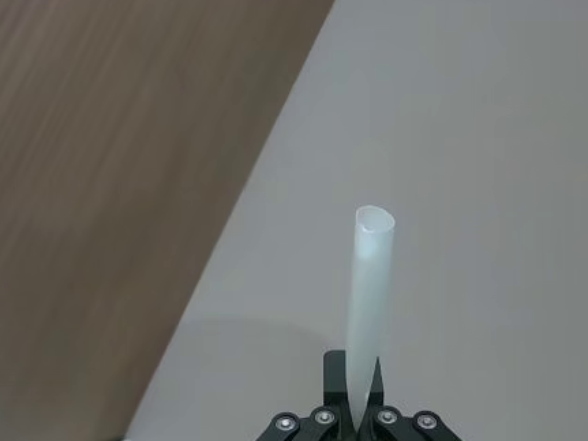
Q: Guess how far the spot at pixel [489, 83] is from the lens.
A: 67.9 centimeters.
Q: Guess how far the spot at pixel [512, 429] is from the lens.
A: 61.3 centimeters.
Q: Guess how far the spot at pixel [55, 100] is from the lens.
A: 42.4 centimeters.
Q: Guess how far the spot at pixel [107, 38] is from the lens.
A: 44.6 centimeters.
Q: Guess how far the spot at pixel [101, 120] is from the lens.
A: 47.9 centimeters.
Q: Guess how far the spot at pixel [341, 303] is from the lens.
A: 72.5 centimeters.
